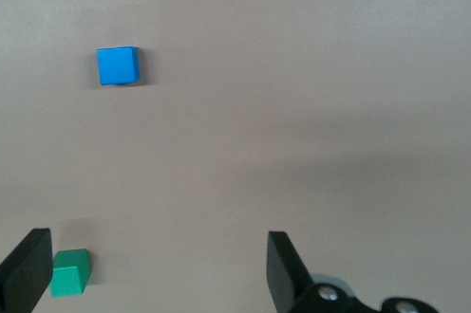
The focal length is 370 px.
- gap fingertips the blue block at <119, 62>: 14.5 inches.
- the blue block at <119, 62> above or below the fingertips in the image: Above.
